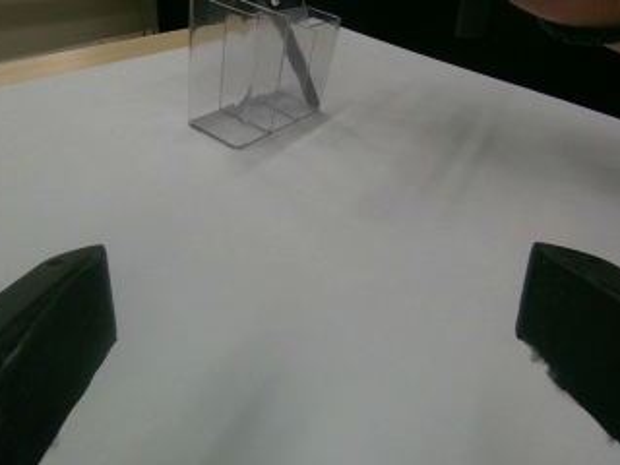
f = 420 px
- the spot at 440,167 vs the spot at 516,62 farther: the spot at 516,62
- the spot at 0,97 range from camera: 12.5 inches
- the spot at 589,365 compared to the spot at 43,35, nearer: the spot at 589,365
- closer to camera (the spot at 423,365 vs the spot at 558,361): the spot at 558,361
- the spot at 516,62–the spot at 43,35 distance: 58.1 inches
